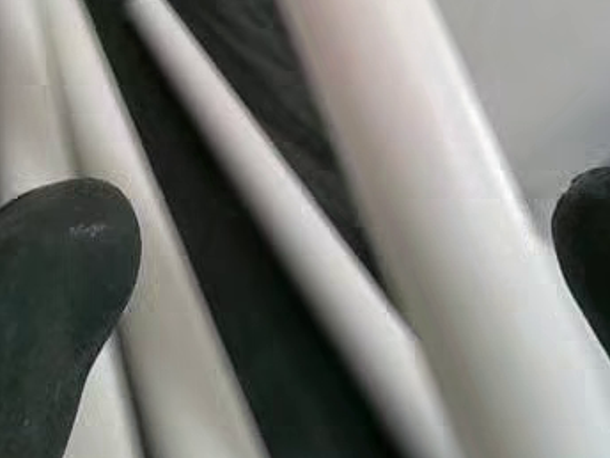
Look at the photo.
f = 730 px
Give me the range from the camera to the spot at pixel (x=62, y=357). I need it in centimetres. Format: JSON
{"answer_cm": 7.8}
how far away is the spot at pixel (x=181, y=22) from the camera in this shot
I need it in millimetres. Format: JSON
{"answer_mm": 513}
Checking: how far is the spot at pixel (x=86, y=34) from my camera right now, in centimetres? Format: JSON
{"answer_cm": 38.2}
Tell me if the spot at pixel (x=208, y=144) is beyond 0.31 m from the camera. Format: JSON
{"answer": true}
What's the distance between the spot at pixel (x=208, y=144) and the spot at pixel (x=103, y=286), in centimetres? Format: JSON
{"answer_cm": 33.3}
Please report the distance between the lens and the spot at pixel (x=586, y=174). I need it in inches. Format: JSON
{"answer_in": 3.8}
